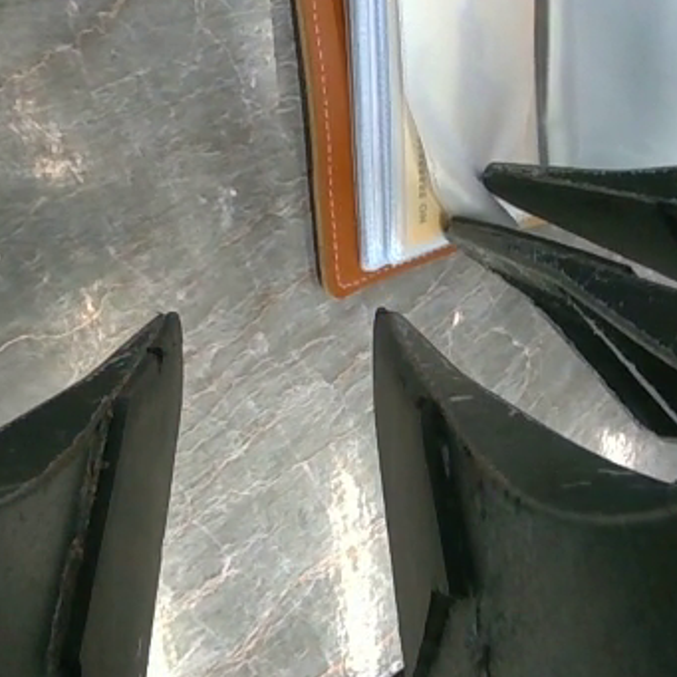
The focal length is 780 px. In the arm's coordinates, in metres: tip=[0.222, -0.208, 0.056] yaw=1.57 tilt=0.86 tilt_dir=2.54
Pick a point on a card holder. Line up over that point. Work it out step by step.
Card holder: at (326, 94)
Where the gripper would land: (169, 285)
Offset right in the picture: about 0.042 m
Offset up in the picture: about 0.045 m
Picture right, in the arm's axes = (cos(yaw), sin(yaw)) = (cos(1.57), sin(1.57)) = (0.001, 1.000)
Picture up, in the arm's axes = (-sin(yaw), cos(yaw)) = (-1.000, 0.001)
Move = offset right * picture right + offset up * picture up = 0.042 * (0.001, 1.000) + 0.045 * (-1.000, 0.001) = (-0.045, 0.042) m
Target = tip + move = (0.222, -0.208) + (-0.045, 0.042) = (0.177, -0.166) m
Length of the move = sqrt((-0.045)^2 + 0.042^2) = 0.062 m
Lined up before moving (within 0.02 m)? 0.062 >= 0.02, so no
